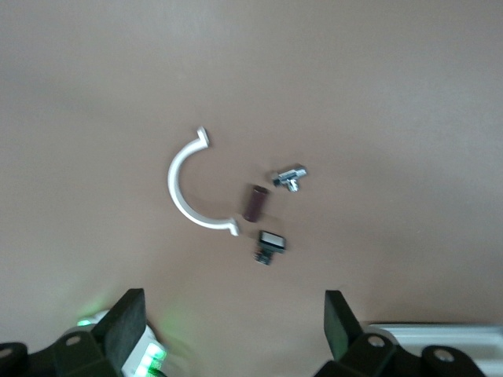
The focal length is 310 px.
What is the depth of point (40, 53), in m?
0.486
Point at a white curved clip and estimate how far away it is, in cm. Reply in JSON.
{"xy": [201, 143], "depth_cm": 50.5}
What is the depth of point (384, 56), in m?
0.464
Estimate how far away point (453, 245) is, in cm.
57.2
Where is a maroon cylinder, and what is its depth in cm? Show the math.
Position in the image: (259, 192)
Endpoints: (249, 221), (262, 186)
Apparent span = √((262 − 249)² + (221 − 186)²) = 37 px
True span ≈ 6.6 cm
Distance from the camera = focal length × true span / apparent span = 310 × 6.6 / 37 = 55.3 cm
